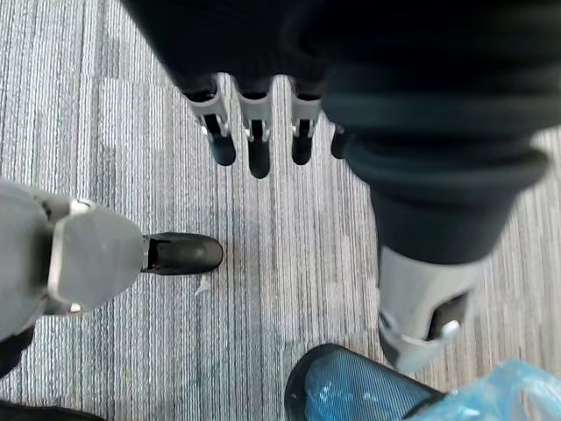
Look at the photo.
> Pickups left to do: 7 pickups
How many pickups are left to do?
There are 7 pickups left to do.
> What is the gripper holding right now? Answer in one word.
Nothing
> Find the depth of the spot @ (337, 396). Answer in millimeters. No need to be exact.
about 376 millimetres
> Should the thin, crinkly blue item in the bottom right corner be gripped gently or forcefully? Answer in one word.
Gently
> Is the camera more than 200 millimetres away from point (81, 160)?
yes
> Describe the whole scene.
A robotic hand with black-tipped, grey and silver fingers is seen from above a grey striped carpet. Near the bottom edge is a blue, mesh-like object with a black rim, and beside it is some shiny, translucent light blue material.
